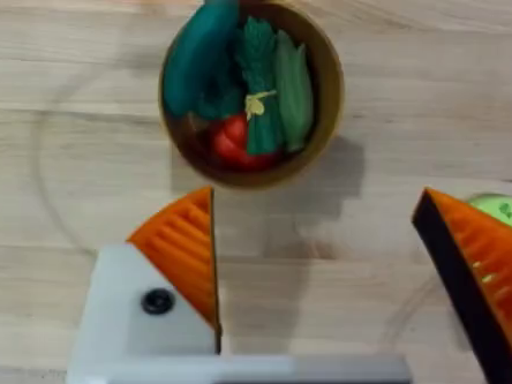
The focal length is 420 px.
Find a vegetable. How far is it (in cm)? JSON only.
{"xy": [228, 130], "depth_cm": 33.6}
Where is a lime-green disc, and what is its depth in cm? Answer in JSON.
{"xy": [503, 206], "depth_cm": 40.1}
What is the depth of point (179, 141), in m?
0.32
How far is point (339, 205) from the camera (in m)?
0.42
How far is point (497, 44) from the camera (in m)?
0.41
